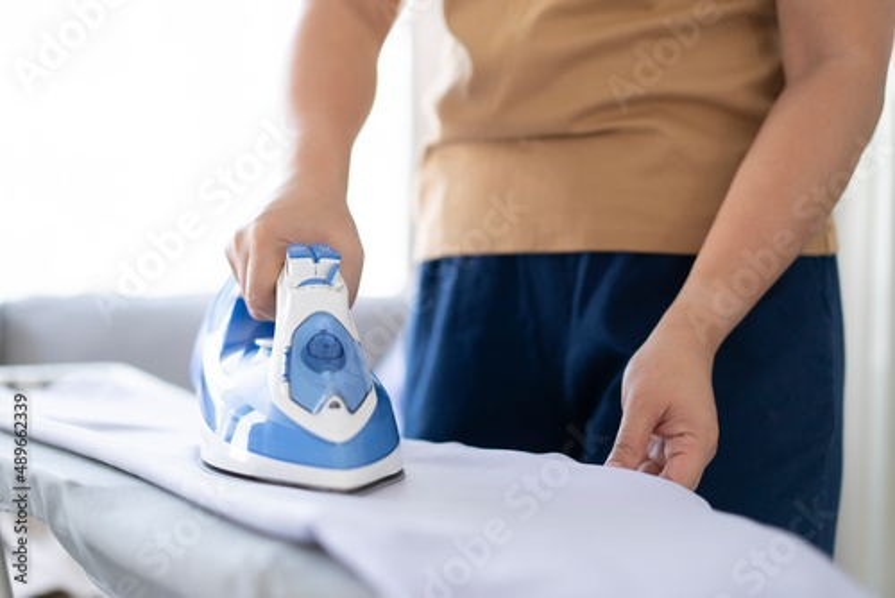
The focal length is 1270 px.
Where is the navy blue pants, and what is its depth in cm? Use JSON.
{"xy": [582, 350], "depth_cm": 102.0}
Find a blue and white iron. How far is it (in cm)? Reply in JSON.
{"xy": [294, 385], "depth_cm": 86.8}
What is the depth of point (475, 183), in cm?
110.5
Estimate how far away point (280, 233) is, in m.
0.91
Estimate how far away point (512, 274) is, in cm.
108.6
